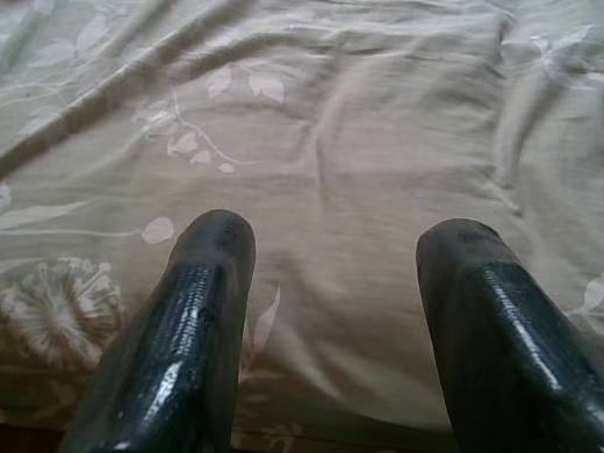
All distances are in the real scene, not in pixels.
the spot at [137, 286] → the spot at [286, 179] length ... 129 millimeters.
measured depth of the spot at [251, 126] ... 374 millimeters.
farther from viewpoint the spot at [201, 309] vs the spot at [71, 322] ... The spot at [71, 322].
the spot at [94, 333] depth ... 317 millimeters.
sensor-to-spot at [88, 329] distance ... 318 millimeters.
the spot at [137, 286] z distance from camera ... 317 millimeters.
